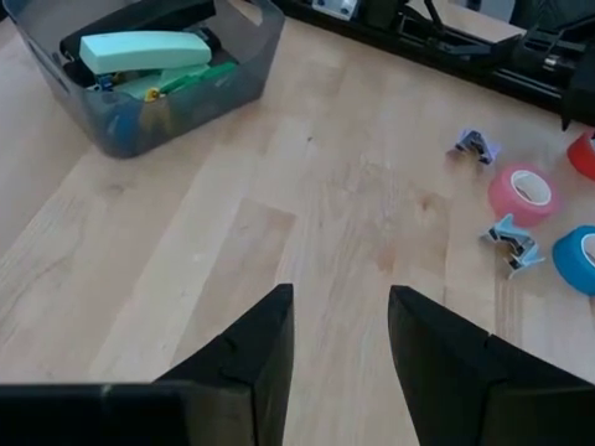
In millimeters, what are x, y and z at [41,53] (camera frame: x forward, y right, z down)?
(299, -191, -126)

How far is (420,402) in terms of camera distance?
0.277 ft

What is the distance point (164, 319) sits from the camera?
11.17 inches

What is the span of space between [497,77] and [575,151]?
0.13 meters

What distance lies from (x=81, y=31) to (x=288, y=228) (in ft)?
0.80

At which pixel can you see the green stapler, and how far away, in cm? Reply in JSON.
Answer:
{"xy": [144, 51], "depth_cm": 34.5}

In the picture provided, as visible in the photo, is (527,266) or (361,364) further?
(527,266)

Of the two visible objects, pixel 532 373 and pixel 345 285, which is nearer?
pixel 532 373

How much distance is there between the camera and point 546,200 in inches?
15.10

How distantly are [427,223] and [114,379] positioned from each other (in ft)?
0.93

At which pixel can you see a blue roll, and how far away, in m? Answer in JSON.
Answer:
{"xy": [593, 259], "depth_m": 0.361}

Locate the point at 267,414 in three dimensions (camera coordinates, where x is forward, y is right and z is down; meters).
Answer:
(0.068, -0.005, 0.033)

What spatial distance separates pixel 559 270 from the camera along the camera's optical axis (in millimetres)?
371

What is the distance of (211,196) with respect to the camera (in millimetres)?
345

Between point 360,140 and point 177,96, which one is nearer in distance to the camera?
point 177,96

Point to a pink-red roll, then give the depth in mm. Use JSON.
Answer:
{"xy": [522, 191], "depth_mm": 395}

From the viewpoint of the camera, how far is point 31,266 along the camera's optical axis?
0.936 feet

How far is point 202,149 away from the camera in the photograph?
1.213 feet

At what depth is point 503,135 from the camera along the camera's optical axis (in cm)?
46.4

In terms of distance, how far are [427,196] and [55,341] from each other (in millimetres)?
330
